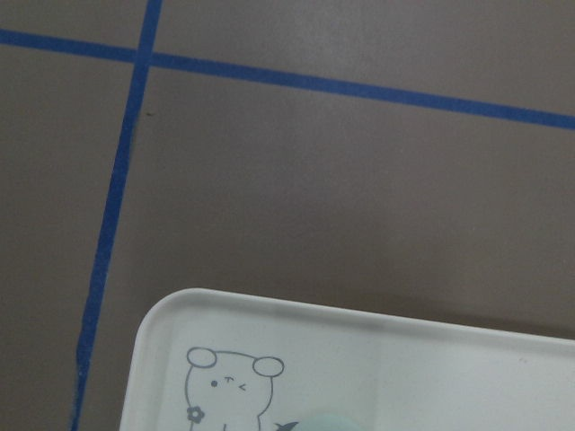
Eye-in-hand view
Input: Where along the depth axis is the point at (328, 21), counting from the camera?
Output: The camera is separated from the point at (328, 21) by 295 mm.
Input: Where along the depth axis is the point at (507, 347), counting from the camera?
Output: The camera is separated from the point at (507, 347) by 267 mm.
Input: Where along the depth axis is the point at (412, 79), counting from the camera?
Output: The camera is separated from the point at (412, 79) by 293 mm.
